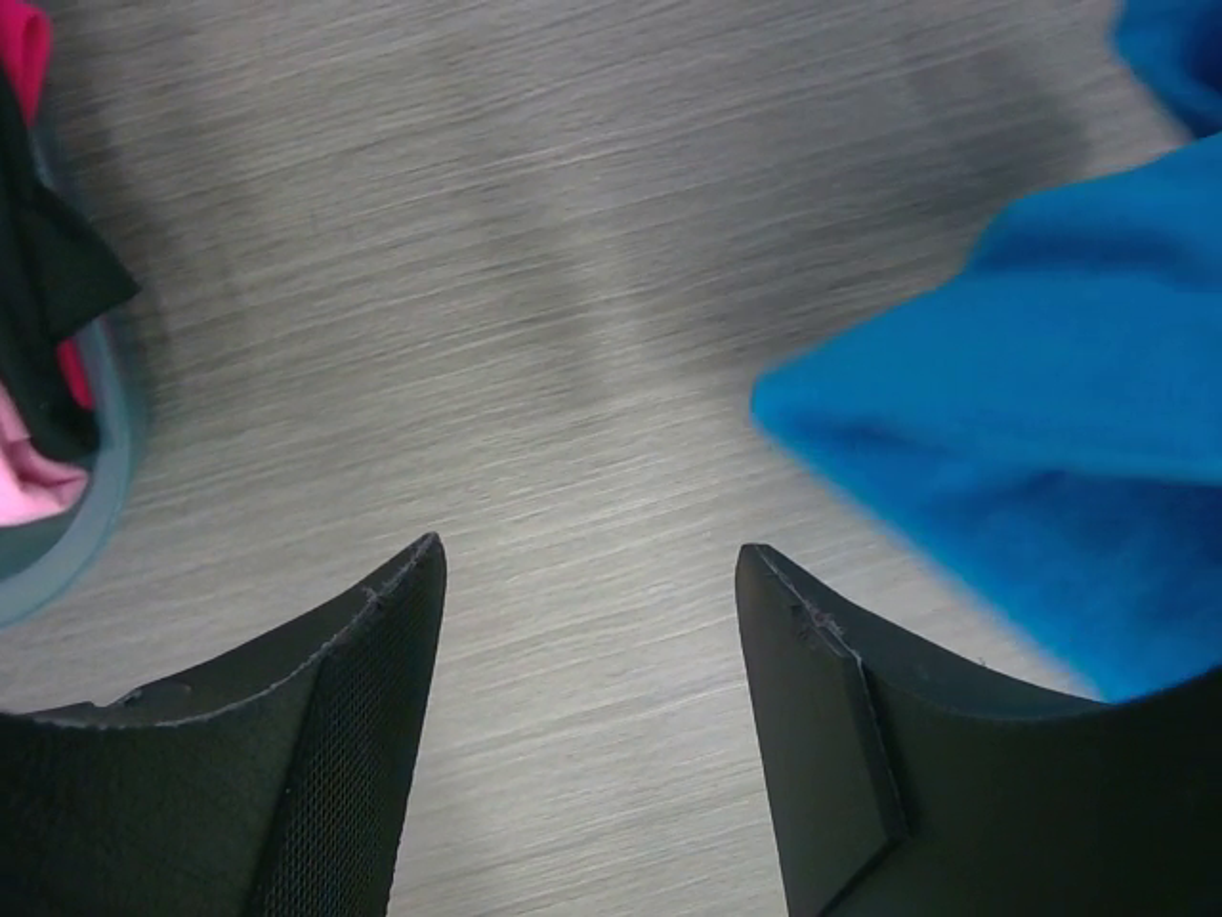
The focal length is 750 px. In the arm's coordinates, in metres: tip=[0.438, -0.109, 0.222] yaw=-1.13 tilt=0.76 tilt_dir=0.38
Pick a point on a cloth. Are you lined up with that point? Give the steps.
Cloth: pixel (41, 488)
Where the gripper would land if it went straight down: (577, 448)
Error right in the image: about -0.196 m
Error up in the image: about -0.006 m
Image right, in the arm's axes = (cos(yaw), sin(yaw)) = (cos(-1.13), sin(-1.13)) = (0.427, -0.904)
Image up, in the arm's axes = (-sin(yaw), cos(yaw)) = (0.904, 0.427)
Move = error right * image right + error up * image up = -0.196 * (0.427, -0.904) + (-0.006) * (0.904, 0.427) = (-0.089, 0.175) m
Goal = tip + move = (0.438, -0.109) + (-0.089, 0.175) = (0.349, 0.066) m
Distance to move = sqrt((-0.089)^2 + 0.175^2) = 0.196 m
Lined up (within 0.02 m)? 0.196 >= 0.02, so no
